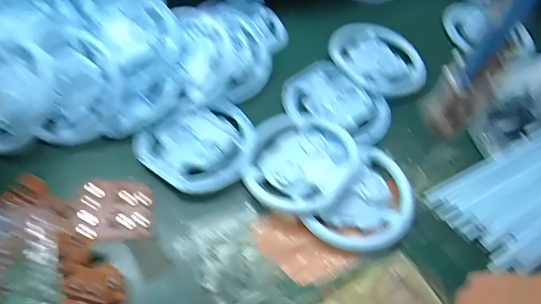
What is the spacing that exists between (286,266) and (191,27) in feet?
0.823

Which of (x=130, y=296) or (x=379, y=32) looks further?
(x=379, y=32)

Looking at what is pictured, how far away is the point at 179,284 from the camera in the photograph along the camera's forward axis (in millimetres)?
295

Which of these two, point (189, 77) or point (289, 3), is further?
point (289, 3)

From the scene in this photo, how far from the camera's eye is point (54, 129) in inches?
13.89

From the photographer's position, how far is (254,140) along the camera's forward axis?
36.2cm

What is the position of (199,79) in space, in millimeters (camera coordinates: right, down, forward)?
(-70, -72, 377)

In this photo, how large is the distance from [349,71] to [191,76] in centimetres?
17.2

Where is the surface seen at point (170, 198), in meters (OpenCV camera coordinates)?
(-0.088, 0.041, 0.335)

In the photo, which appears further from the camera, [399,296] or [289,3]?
[289,3]

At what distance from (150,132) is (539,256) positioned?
360 millimetres

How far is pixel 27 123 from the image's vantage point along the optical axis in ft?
1.127

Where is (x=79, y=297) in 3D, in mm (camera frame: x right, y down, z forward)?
(-130, 99, 260)

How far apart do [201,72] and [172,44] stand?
0.127 ft

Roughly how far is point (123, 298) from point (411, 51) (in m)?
0.386

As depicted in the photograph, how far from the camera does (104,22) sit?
38.4 centimetres

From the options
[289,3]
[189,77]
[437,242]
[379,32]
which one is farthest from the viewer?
[289,3]

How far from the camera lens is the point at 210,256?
1.008 ft

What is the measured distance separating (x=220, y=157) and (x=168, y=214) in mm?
68

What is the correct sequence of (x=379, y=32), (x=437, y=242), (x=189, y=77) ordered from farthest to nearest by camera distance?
(x=379, y=32), (x=189, y=77), (x=437, y=242)

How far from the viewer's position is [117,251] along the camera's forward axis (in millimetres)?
304

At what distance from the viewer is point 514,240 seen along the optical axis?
0.329 m

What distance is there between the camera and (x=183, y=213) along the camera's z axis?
0.327 m
